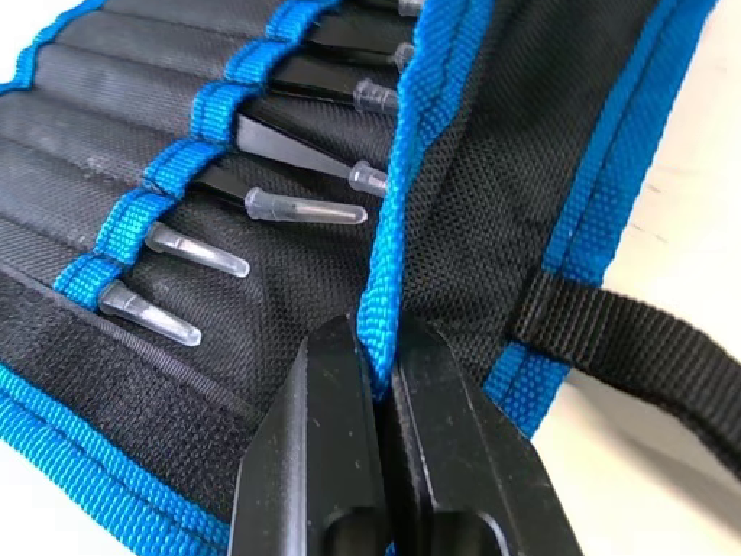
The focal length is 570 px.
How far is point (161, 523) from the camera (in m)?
0.090
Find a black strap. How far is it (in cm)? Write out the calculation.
Pixel: (657, 362)
Edges: (647, 401), (694, 328)
Apparent size = √((694 − 647)² + (401 − 328)²) = 87 px
Real size ≈ 1.4 cm
Depth = focal length × real size ÷ apparent size = 570 × 1.4 ÷ 87 = 9.2 cm
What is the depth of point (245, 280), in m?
0.109
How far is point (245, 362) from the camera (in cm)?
10.0
